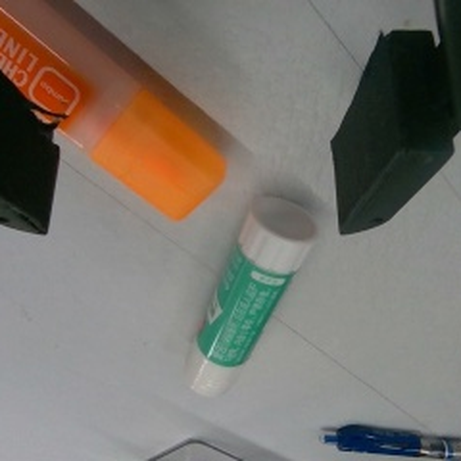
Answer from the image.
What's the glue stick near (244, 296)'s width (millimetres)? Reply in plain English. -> I'd put it at 23 millimeters.
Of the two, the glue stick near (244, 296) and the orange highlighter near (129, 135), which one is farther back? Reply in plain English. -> The glue stick is more distant.
